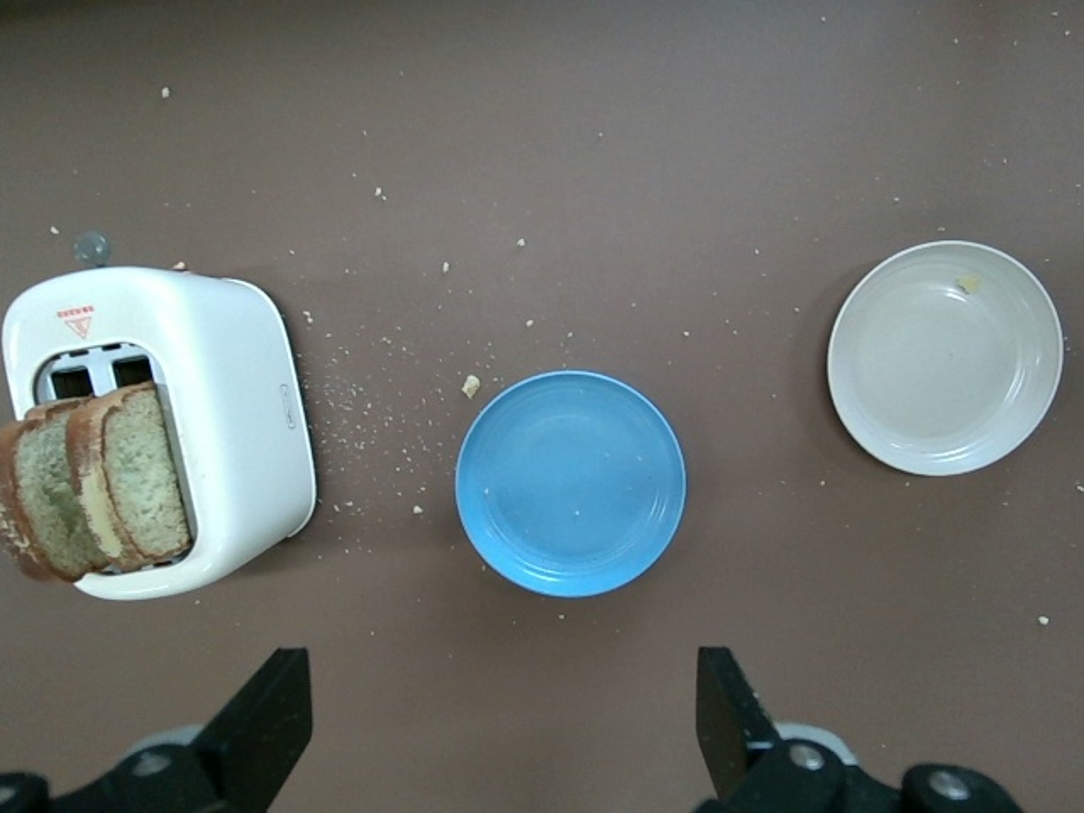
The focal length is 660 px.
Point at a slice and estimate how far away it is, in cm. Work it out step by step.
Position in the image: (119, 447)
Edges: (105, 395), (145, 565)
Span in the image = sqrt((145 - 105)^2 + (565 - 395)^2) = 175 px
True span: about 11.1 cm
Depth = focal length * true span / span in the image = 660 * 11.1 / 175 = 41.9 cm
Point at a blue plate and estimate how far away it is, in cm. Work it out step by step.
Position in the image: (569, 473)
Edges: (456, 483), (685, 483)
Span in the image = 685 - 456 = 229 px
True span: about 19.8 cm
Depth = focal length * true span / span in the image = 660 * 19.8 / 229 = 57.1 cm
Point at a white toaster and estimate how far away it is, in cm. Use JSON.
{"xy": [95, 331], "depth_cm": 42.0}
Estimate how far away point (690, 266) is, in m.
0.569
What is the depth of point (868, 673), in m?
0.603
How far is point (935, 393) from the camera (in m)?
0.558
